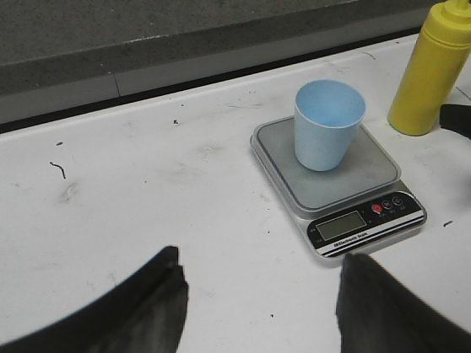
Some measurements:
### If the cup slid sideways at a constant speed, which way, left or right, would get it out of the photo later?
left

### Were the bottle seen at (x=452, y=24) and the cup swapped, would the camera then see the cup to the right or left of the bottle seen at (x=452, y=24)?
right

### Moving the bottle seen at (x=452, y=24) the greatest distance sideways to touch a side border, which border, right or left, would it touch?
left

### Would panning the wrist camera slightly right bring the scale seen at (x=355, y=206) nearer the image centre?
yes

